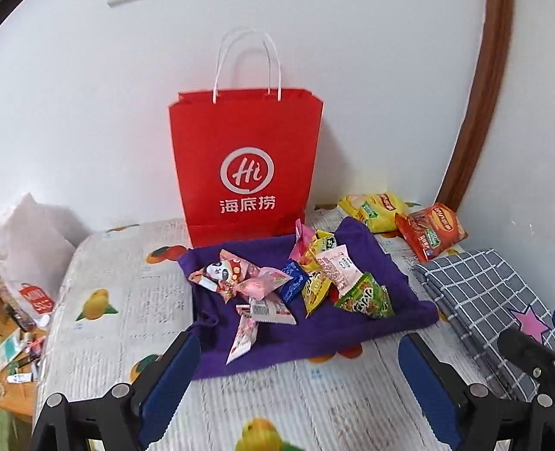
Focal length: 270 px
(1) Are the camera and the spot at pixel 351,272 separated by more than 9.5 inches?
Solution: yes
(2) Compute the norm of the vector from the spot at pixel 136,389 to the spot at pixel 416,441.
Solution: approximately 12.9 inches
(3) How distant is the spot at pixel 253,209 from the spot at pixel 351,272?
Solution: approximately 7.9 inches
(4) What's the depth of the spot at pixel 178,110 in this frame?
Solution: approximately 13.0 inches
(5) Let me know the depth of the spot at pixel 136,389.
Solution: approximately 2.5 inches
(6) Which is nearer in depth, the spot at pixel 433,184 or the spot at pixel 416,441?
Solution: the spot at pixel 416,441
